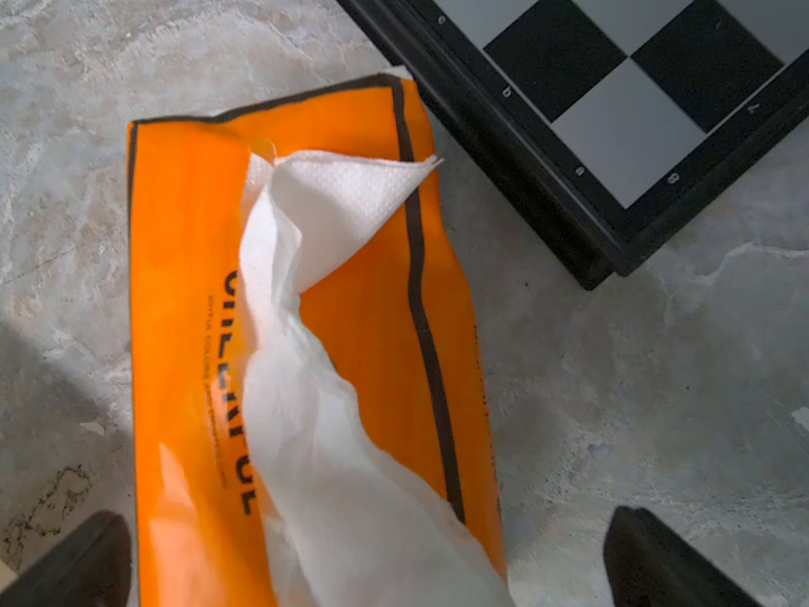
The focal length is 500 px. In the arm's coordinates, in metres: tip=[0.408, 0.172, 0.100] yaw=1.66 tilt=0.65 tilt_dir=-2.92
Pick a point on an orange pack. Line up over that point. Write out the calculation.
Orange pack: at (390, 319)
Where the gripper would land: (389, 443)
Offset right in the image ≈ 0.004 m
Offset up in the image ≈ 0.041 m
Image right, in the arm's axes = (cos(yaw), sin(yaw)) = (cos(1.66), sin(1.66)) = (-0.089, 0.996)
Image up, in the arm's axes = (-sin(yaw), cos(yaw)) = (-0.996, -0.089)
Move = offset right · image right + offset up · image up = 0.004 · (-0.089, 0.996) + 0.041 · (-0.996, -0.089) = (-0.041, 0.000) m
Goal = tip + move = (0.408, 0.172) + (-0.041, 0.000) = (0.367, 0.172) m
Length of the move = √((-0.041)² + 0.000²) = 0.041 m
Lined up before the move (within 0.02 m)? 0.041 ≥ 0.02, so no
